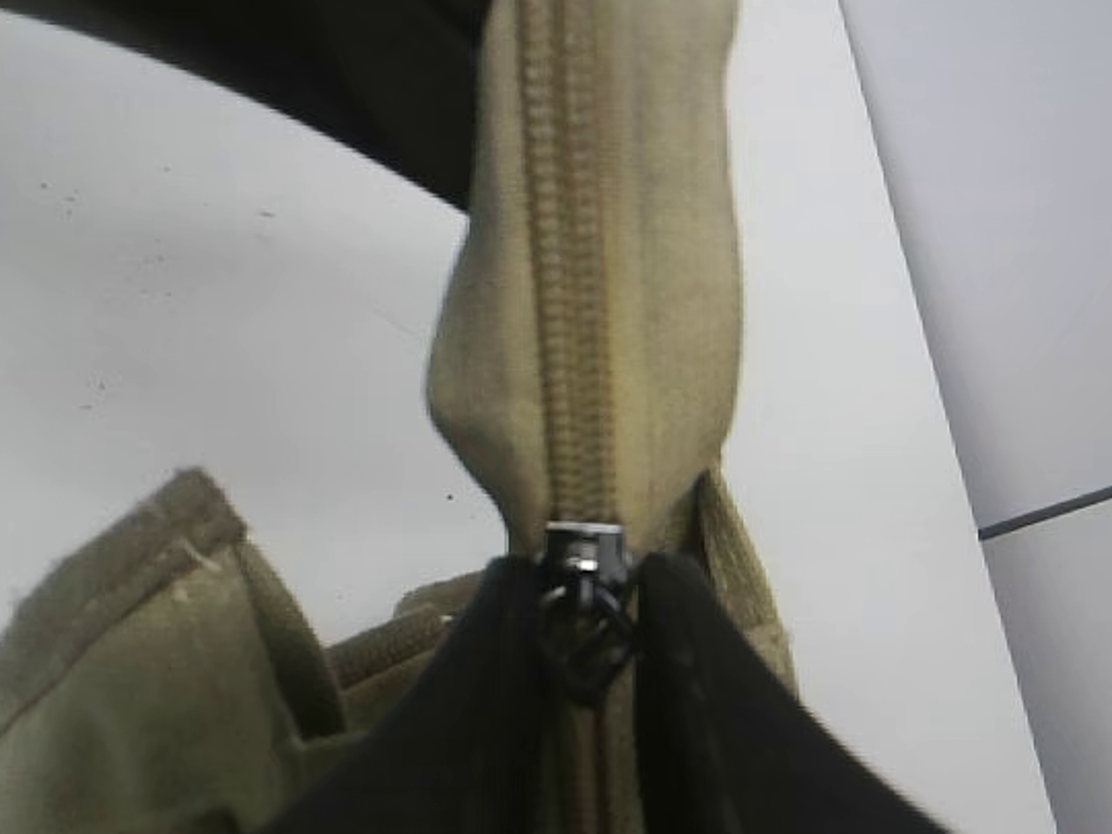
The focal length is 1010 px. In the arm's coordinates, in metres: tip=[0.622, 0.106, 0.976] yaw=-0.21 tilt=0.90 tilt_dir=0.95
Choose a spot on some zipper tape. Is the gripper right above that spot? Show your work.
Zipper tape: pixel (569, 285)
Going straight down, the gripper lands at: (254, 760)
Error right in the picture: about -0.018 m (as if seen from straight overhead; perspective puts the point's pixel right of the landing spot)
Error up in the picture: about 0.030 m
Picture right, in the arm's axes = (cos(yaw), sin(yaw)) = (cos(-0.21), sin(-0.21)) = (0.978, -0.208)
Picture up, in the arm's axes = (-sin(yaw), cos(yaw)) = (0.208, 0.978)
Move = error right * picture right + error up * picture up = -0.018 * (0.978, -0.208) + 0.030 * (0.208, 0.978) = (-0.011, 0.033) m
Target = tip + move = (0.622, 0.106) + (-0.011, 0.033) = (0.611, 0.139) m
Length of the move = sqrt((-0.011)^2 + 0.033^2) = 0.035 m
Lined up (within 0.02 m)? 0.035 >= 0.02, so no
